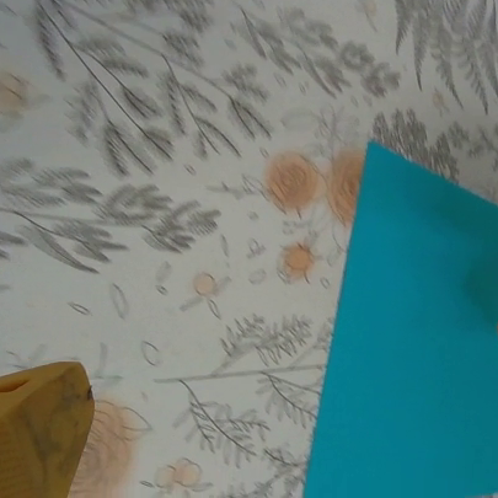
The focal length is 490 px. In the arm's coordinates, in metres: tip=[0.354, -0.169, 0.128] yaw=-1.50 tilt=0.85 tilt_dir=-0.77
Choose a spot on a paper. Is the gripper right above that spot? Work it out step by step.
Paper: pixel (418, 421)
Going straight down, the gripper lands at: (133, 316)
Error right in the image ~ 0.168 m
Error up in the image ~ -0.079 m
Image right, in the arm's axes = (cos(yaw), sin(yaw)) = (cos(-1.50), sin(-1.50)) = (0.071, -0.997)
Image up, in the arm's axes = (-sin(yaw), cos(yaw)) = (0.997, 0.071)
Move = error right * image right + error up * image up = 0.168 * (0.071, -0.997) + (-0.079) * (0.997, 0.071) = (-0.067, -0.173) m
Goal = tip + move = (0.354, -0.169) + (-0.067, -0.173) = (0.287, -0.342) m
Length of the move = sqrt((-0.067)**2 + (-0.173)**2) = 0.186 m
Lined up (within 0.02 m)? 0.186 >= 0.02, so no
